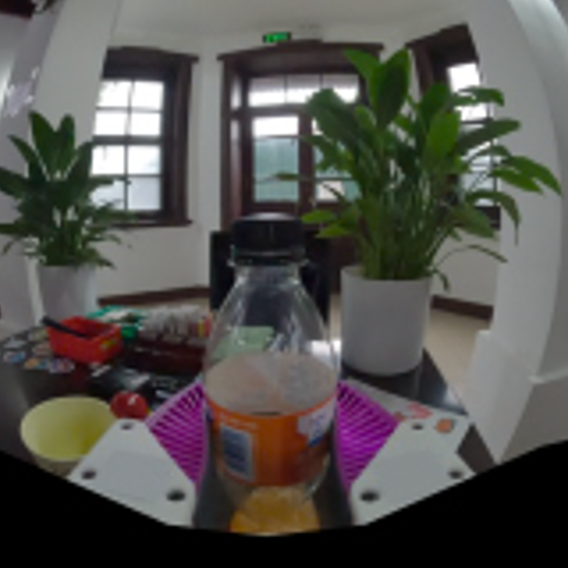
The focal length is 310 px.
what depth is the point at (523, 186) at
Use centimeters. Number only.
38.3
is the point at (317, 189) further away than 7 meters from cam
no
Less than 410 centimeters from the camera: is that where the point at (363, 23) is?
yes
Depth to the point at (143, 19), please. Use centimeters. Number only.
214.2
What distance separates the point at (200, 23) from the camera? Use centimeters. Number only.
247.1
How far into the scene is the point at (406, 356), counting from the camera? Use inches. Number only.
18.6
